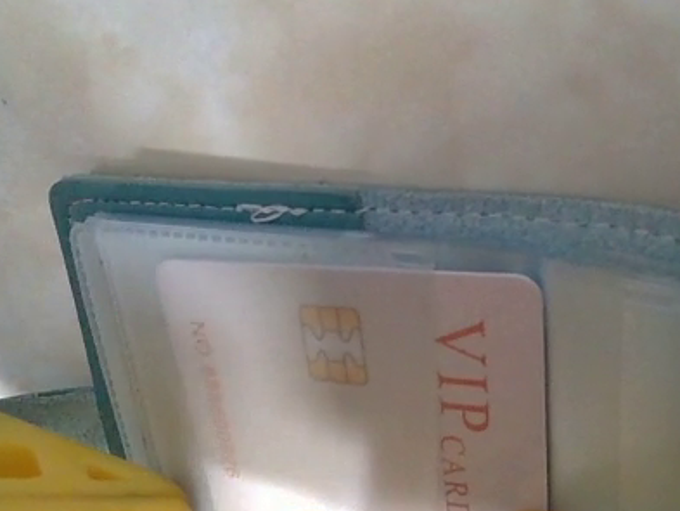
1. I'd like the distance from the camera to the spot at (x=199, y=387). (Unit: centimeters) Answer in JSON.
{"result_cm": 11.0}
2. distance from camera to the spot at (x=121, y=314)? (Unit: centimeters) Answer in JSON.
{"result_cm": 11.4}
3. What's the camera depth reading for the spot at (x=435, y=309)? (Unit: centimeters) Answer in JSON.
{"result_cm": 8.5}
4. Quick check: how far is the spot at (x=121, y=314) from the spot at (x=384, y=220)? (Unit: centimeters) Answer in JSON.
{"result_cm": 5.1}
